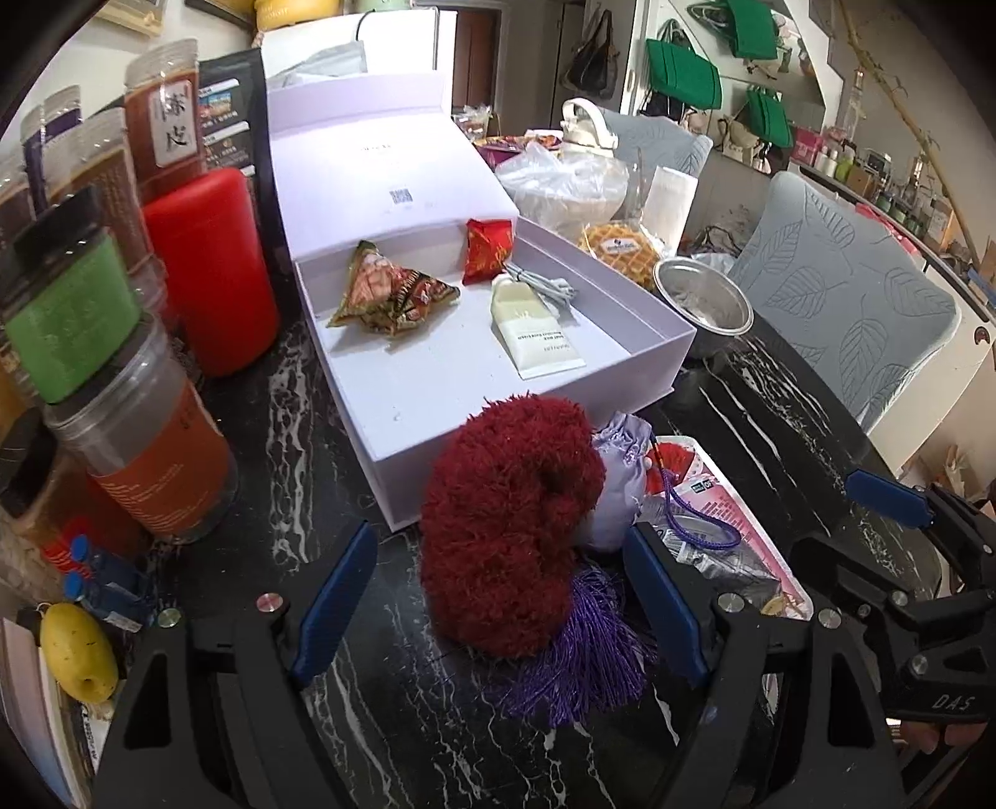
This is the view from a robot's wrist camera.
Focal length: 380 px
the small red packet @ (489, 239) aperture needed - 0.039 metres.
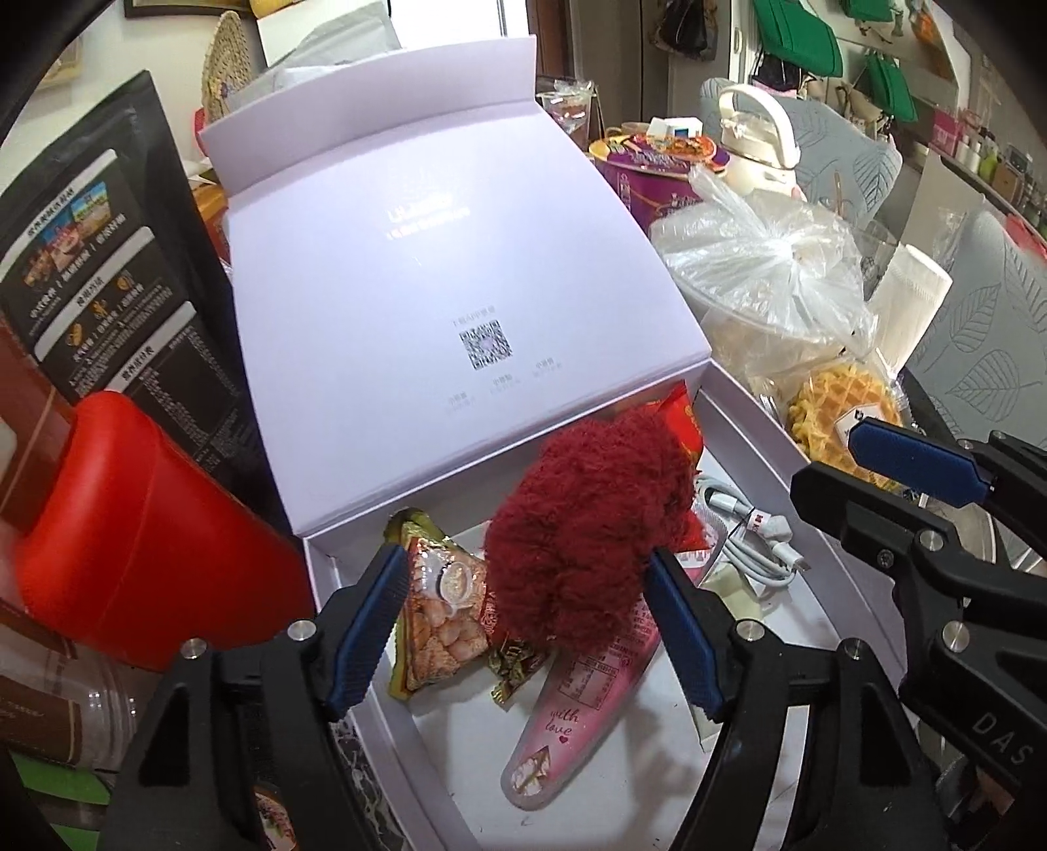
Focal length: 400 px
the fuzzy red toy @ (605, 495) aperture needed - 0.044 metres.
